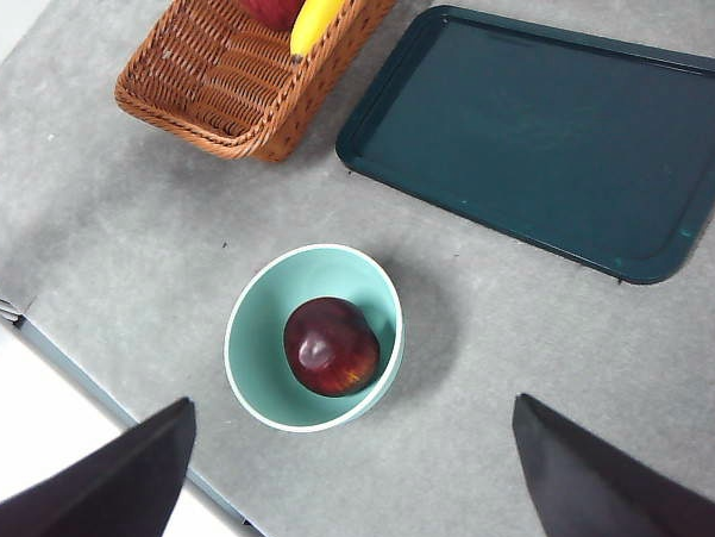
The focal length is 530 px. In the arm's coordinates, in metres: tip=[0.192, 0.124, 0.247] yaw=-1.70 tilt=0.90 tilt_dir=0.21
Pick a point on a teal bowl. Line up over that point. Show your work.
Teal bowl: at (251, 358)
Going straight down, the gripper lands at: (503, 498)
Gap right in the image ≈ -0.146 m
Gap up in the image ≈ 0.086 m
Image right, in the arm's axes = (cos(yaw), sin(yaw)) = (cos(-1.70), sin(-1.70)) = (-0.129, -0.992)
Image up, in the arm's axes = (-sin(yaw), cos(yaw)) = (0.992, -0.129)
Move = gap right × image right + gap up × image up = -0.146 × (-0.129, -0.992) + 0.086 × (0.992, -0.129) = (0.104, 0.134) m
New position = tip + move = (0.192, 0.124) + (0.104, 0.134) = (0.296, 0.258) m
Distance to move = √(0.104² + 0.134²) = 0.170 m
Lined up to begin with (within 0.02 m)? 0.170 ≥ 0.02, so no
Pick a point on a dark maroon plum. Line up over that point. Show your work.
Dark maroon plum: at (331, 345)
Going straight down, the gripper lands at: (503, 498)
Gap right in the image ≈ -0.083 m
Gap up in the image ≈ 0.083 m
Image right, in the arm's axes = (cos(yaw), sin(yaw)) = (cos(-1.70), sin(-1.70)) = (-0.129, -0.992)
Image up, in the arm's axes = (-sin(yaw), cos(yaw)) = (0.992, -0.129)
Move = gap right × image right + gap up × image up = -0.083 × (-0.129, -0.992) + 0.083 × (0.992, -0.129) = (0.093, 0.072) m
New position = tip + move = (0.192, 0.124) + (0.093, 0.072) = (0.285, 0.196) m
Distance to move = √(0.093² + 0.072²) = 0.118 m
Lined up to begin with (within 0.02 m)? 0.118 ≥ 0.02, so no
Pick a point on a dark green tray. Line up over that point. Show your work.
Dark green tray: at (535, 132)
Going straight down, the gripper lands at: (503, 498)
Gap right in the image ≈ 0.052 m
Gap up in the image ≈ 0.241 m
Image right, in the arm's axes = (cos(yaw), sin(yaw)) = (cos(-1.70), sin(-1.70)) = (-0.129, -0.992)
Image up, in the arm's axes = (-sin(yaw), cos(yaw)) = (0.992, -0.129)
Move = gap right × image right + gap up × image up = 0.052 × (-0.129, -0.992) + 0.241 × (0.992, -0.129) = (0.232, -0.083) m
New position = tip + move = (0.192, 0.124) + (0.232, -0.083) = (0.424, 0.041) m
Distance to move = √(0.232² + (-0.083)²) = 0.246 m
Lined up to begin with (within 0.02 m)? 0.246 ≥ 0.02, so no
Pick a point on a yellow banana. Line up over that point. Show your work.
Yellow banana: at (315, 24)
Going straight down, the gripper lands at: (503, 498)
Gap right in the image ≈ -0.096 m
Gap up in the image ≈ 0.353 m
Image right, in the arm's axes = (cos(yaw), sin(yaw)) = (cos(-1.70), sin(-1.70)) = (-0.129, -0.992)
Image up, in the arm's axes = (-sin(yaw), cos(yaw)) = (0.992, -0.129)
Move = gap right × image right + gap up × image up = -0.096 × (-0.129, -0.992) + 0.353 × (0.992, -0.129) = (0.363, 0.050) m
New position = tip + move = (0.192, 0.124) + (0.363, 0.050) = (0.555, 0.174) m
Distance to move = √(0.363² + 0.050²) = 0.366 m
Lined up to begin with (within 0.02 m)? 0.366 ≥ 0.02, so no
